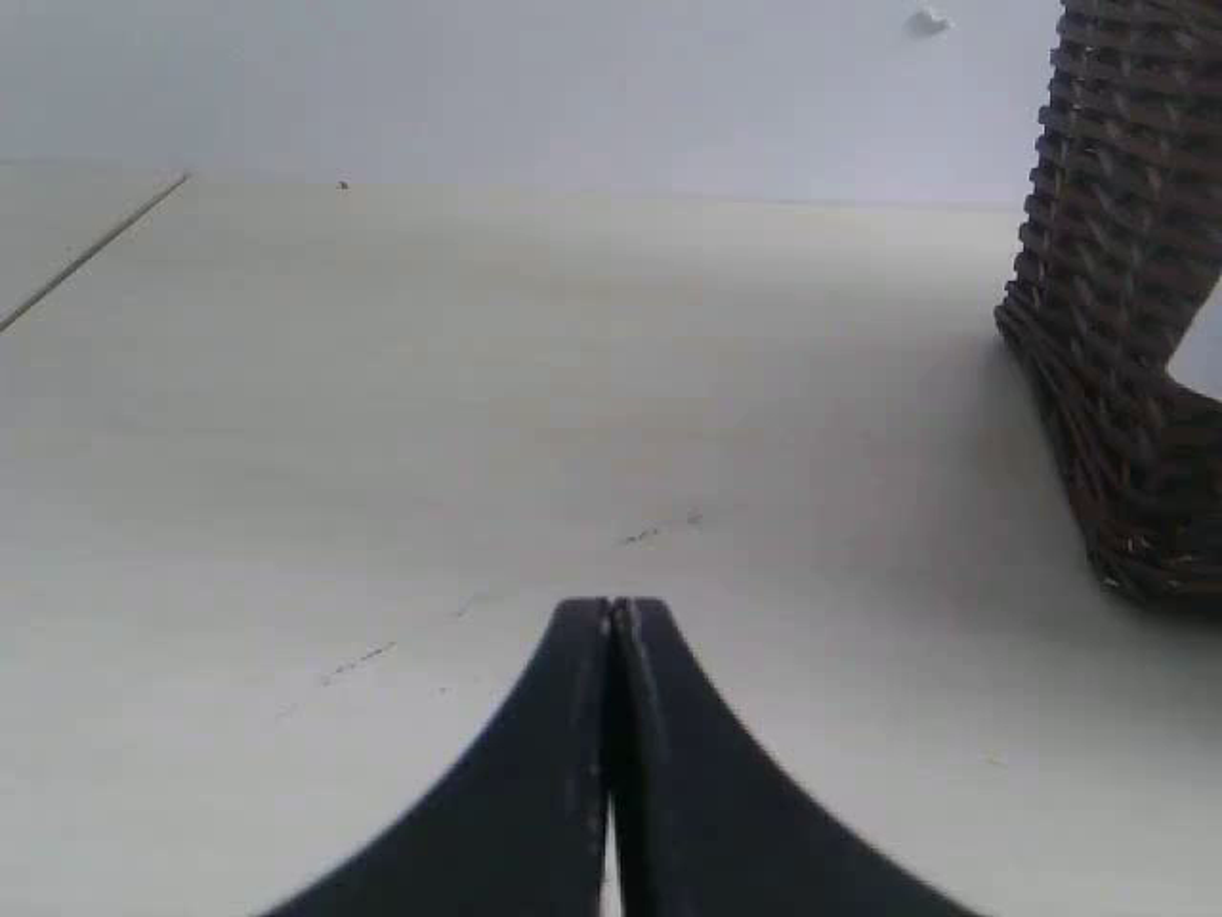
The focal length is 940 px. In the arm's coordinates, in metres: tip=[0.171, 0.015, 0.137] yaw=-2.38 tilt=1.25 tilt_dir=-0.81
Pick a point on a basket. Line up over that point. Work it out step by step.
Basket: pixel (1127, 289)
Spot straight below the gripper: below the picture
Offset right in the picture ≈ 0.227 m
Offset up in the picture ≈ 0.287 m
Picture right, in the arm's axes = (cos(yaw), sin(yaw)) = (cos(-2.38), sin(-2.38)) = (-0.724, -0.690)
Picture up, in the arm's axes = (-sin(yaw), cos(yaw)) = (0.690, -0.724)
Move = offset right · picture right + offset up · picture up = 0.227 · (-0.724, -0.690) + 0.287 · (0.690, -0.724) = (0.034, -0.364) m
Goal = tip + move = (0.171, 0.015) + (0.034, -0.364) = (0.205, -0.349) m
Length of the move = √(0.034² + (-0.364)²) = 0.366 m
Lined up to begin with (within 0.02 m)? 0.366 ≥ 0.02, so no
